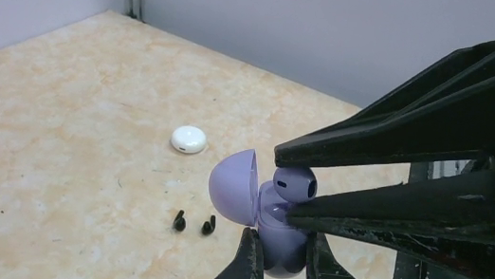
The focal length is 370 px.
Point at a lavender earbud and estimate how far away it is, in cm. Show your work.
Location: (294, 182)
Edges: (274, 185), (316, 185)
Apparent size = 316 - 274 = 42 px
True size: about 1.5 cm
Distance from the camera = focal length * true size / apparent size = 370 * 1.5 / 42 = 13.2 cm
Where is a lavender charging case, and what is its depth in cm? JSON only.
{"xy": [247, 205], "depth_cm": 12.9}
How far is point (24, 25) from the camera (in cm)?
63.3
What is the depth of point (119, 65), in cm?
65.5
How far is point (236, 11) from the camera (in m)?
0.79
